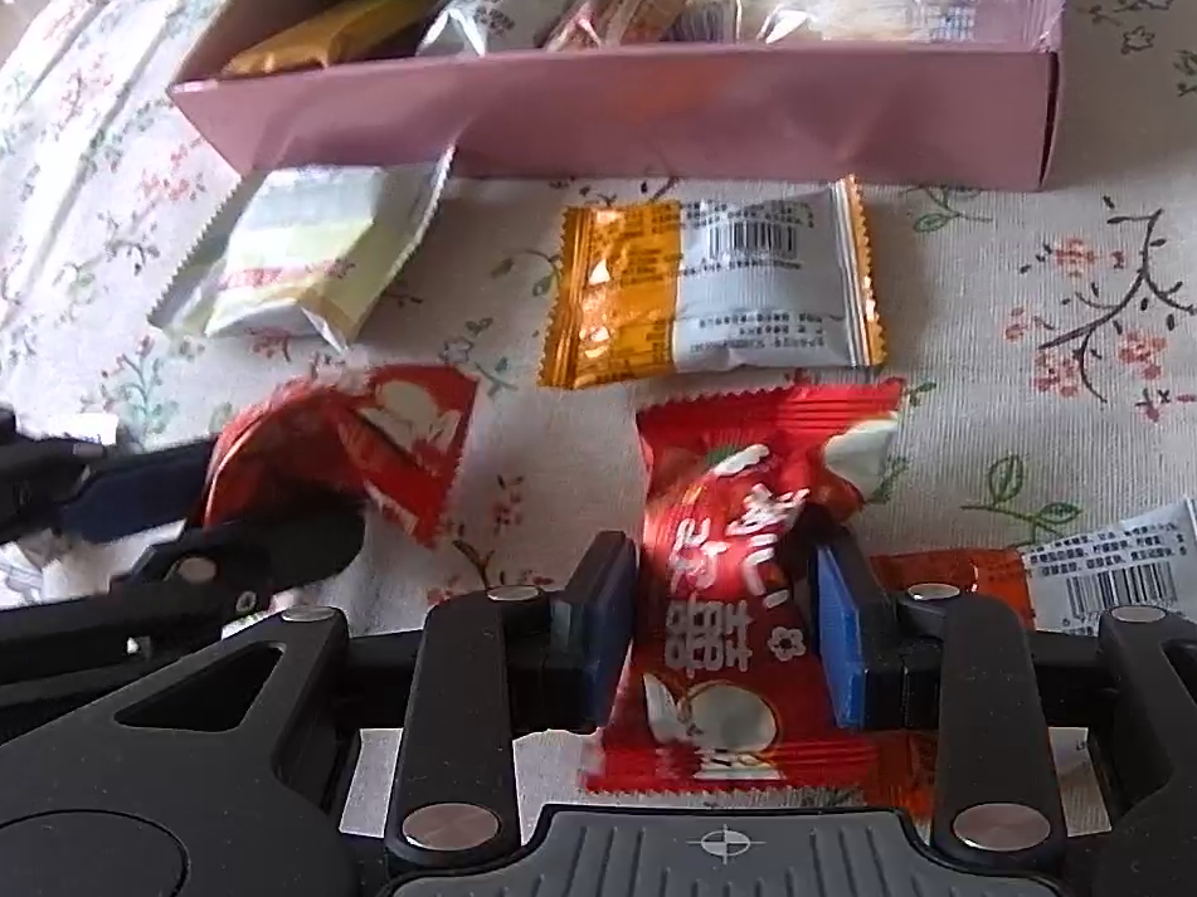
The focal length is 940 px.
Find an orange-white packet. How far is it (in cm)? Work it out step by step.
Pixel: (715, 289)
Edge pixels: (551, 305), (870, 271)
Apparent span = √((870 − 551)² + (305 − 271)²) = 321 px
Real span ≈ 7.3 cm
Depth = focal length × real span ÷ apparent span = 940 × 7.3 ÷ 321 = 21.4 cm
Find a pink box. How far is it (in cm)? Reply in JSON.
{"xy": [602, 120], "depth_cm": 22.4}
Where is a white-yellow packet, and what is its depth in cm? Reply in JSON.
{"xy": [312, 258], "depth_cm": 23.0}
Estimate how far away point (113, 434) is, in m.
0.24
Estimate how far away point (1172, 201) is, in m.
0.20
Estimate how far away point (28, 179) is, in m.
0.34
